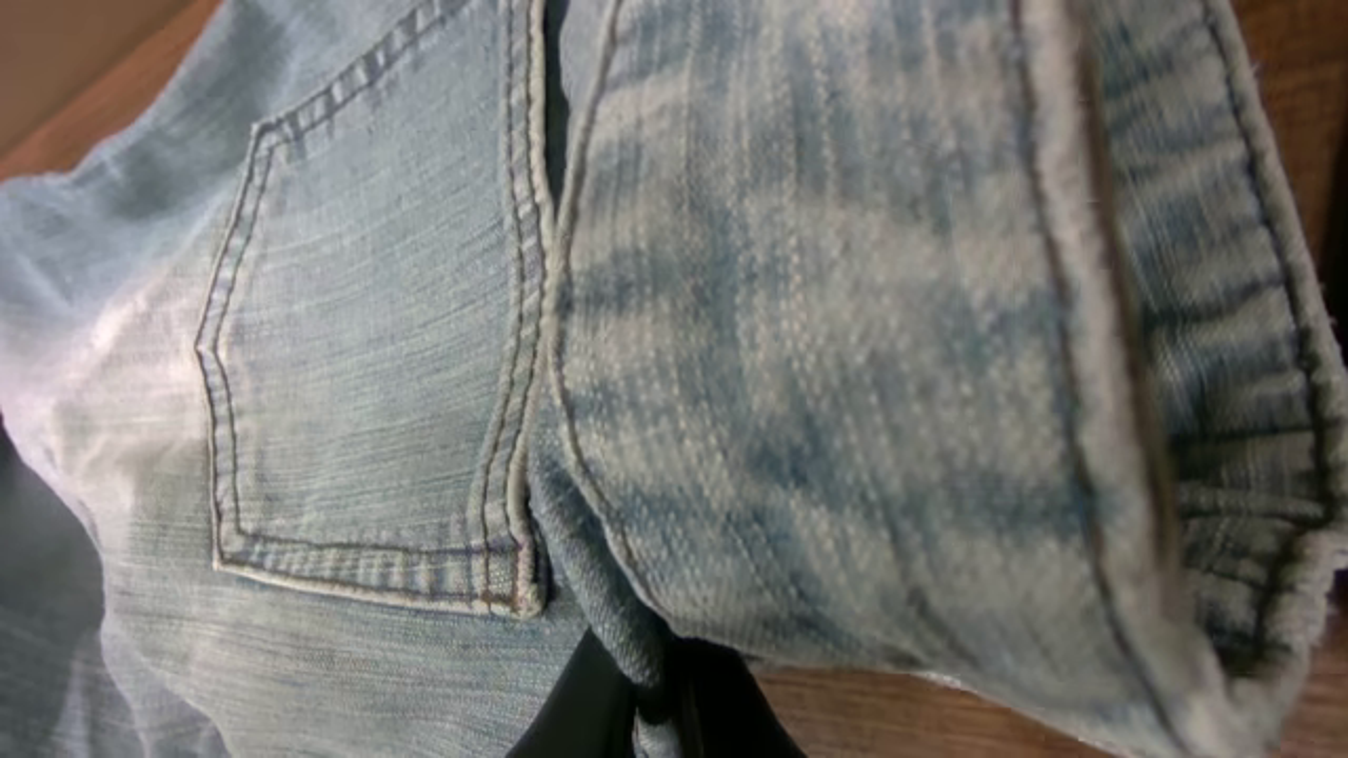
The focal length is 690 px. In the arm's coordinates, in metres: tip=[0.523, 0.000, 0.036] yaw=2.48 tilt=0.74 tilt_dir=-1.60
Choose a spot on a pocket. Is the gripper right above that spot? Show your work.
Pocket: at (371, 361)
Spot straight below the gripper: (680, 622)
Gap right in the picture ≈ -0.083 m
Gap up in the picture ≈ 0.046 m
Picture right, in the arm's axes = (cos(yaw), sin(yaw)) = (cos(2.48), sin(2.48)) = (-0.789, 0.614)
Picture up, in the arm's axes = (-sin(yaw), cos(yaw)) = (-0.614, -0.789)
Move = gap right × picture right + gap up × picture up = -0.083 × (-0.789, 0.614) + 0.046 × (-0.614, -0.789) = (0.037, -0.087) m
Goal = tip + move = (0.523, 0.000) + (0.037, -0.087) = (0.560, -0.087) m
Distance to move = √(0.037² + (-0.087)²) = 0.095 m
Lined up (within 0.02 m)? 0.095 ≥ 0.02, so no
